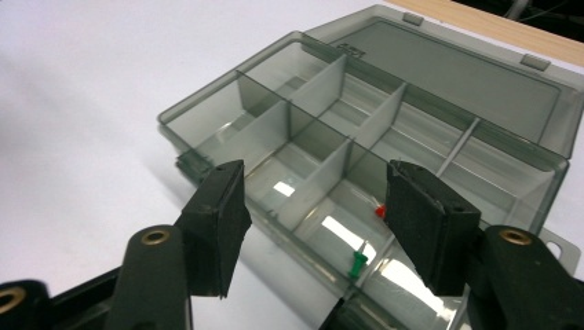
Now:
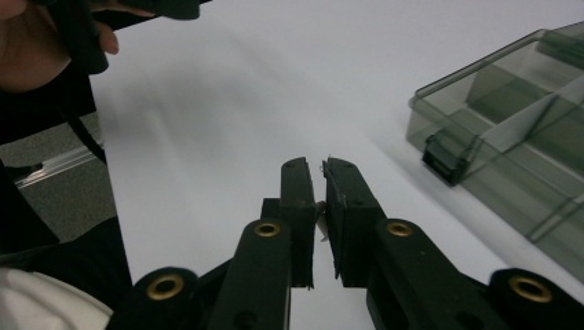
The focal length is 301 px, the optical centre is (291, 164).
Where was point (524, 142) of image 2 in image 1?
[289, 142]
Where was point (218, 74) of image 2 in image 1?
out of view
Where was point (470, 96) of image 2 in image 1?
[244, 103]
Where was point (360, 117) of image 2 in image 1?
[139, 140]
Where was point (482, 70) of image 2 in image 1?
[240, 80]
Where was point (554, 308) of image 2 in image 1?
on the gripper
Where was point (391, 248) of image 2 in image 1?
on the gripper
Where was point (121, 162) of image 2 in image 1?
out of view
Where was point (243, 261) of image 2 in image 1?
on the gripper
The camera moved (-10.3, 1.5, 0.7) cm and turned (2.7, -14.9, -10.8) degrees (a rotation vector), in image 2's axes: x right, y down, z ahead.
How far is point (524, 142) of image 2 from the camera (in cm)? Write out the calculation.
Same point in image 1: (289, 142)
Lens distortion: small
Corrected for the turn = (289, 142) rotated by (-2.7, 14.9, 10.8) degrees = (371, 163)
Shift in x = 371 - 524 = -153 px
Pixels from centre = 371 - 291 = 80 px
Depth = (focal length × move right - pixels from centre × move ahead) / shift = (301 × (-10.3) - 80 × 0.7) / (-153) = (-3100.3 - 56) / (-153) = -3156.3 / (-153) = 20.6 cm
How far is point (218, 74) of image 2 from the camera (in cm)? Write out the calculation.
Same point in image 1: out of view, so can't triangulate
Depth by eye ≈ 29.6 cm
